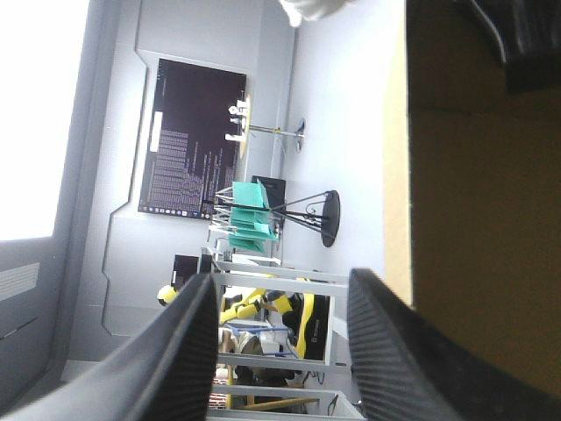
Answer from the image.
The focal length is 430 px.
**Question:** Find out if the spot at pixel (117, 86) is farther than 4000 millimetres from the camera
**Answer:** Yes

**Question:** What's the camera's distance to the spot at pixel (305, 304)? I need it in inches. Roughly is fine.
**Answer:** 122 inches

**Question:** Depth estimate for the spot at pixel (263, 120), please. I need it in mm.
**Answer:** 5911 millimetres

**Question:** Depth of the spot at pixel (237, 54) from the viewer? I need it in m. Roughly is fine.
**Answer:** 5.98 metres

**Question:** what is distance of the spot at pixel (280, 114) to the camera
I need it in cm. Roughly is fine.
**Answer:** 595 centimetres

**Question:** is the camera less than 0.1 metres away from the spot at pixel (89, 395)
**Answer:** Yes

